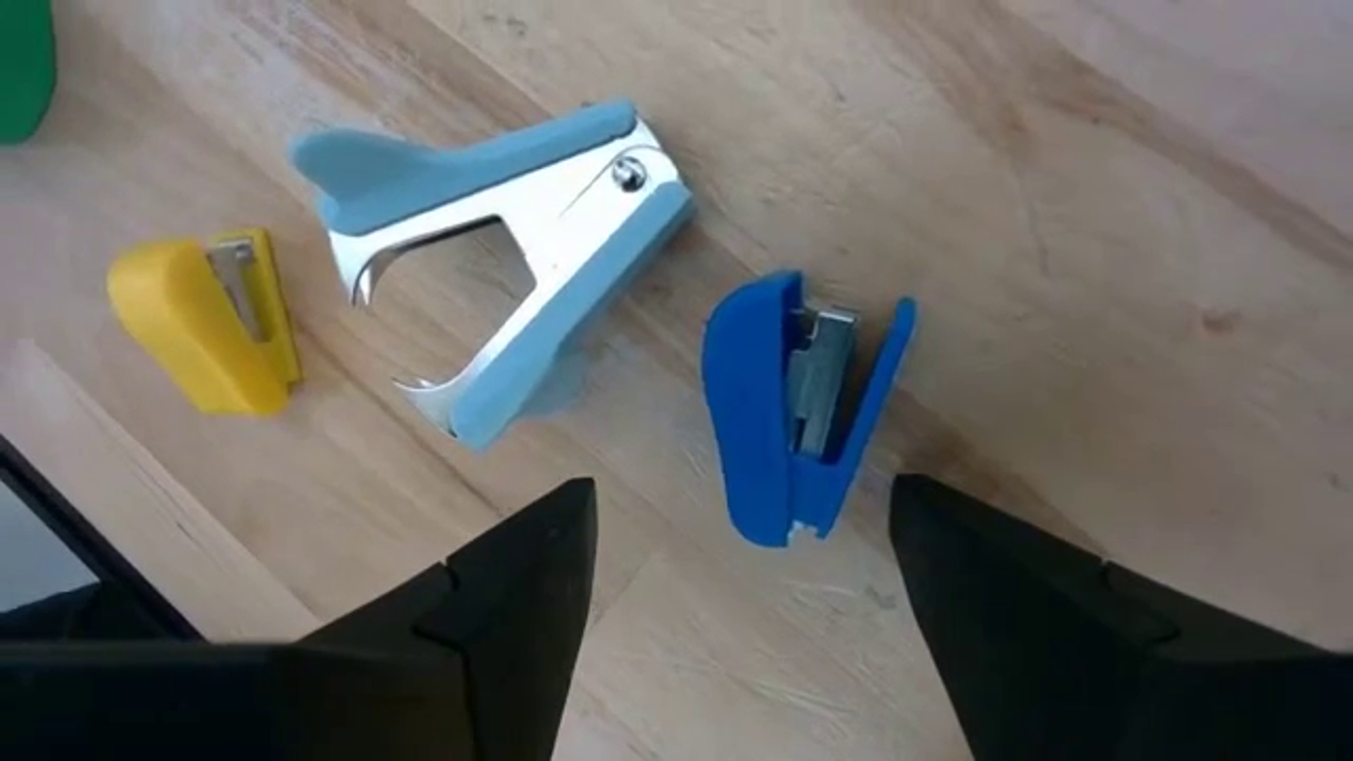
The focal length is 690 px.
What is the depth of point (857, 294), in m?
0.10
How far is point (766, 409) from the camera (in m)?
0.09
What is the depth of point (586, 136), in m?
0.10
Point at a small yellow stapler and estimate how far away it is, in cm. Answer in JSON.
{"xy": [195, 294], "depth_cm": 13.0}
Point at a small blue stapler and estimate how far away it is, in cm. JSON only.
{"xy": [776, 345], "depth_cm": 9.0}
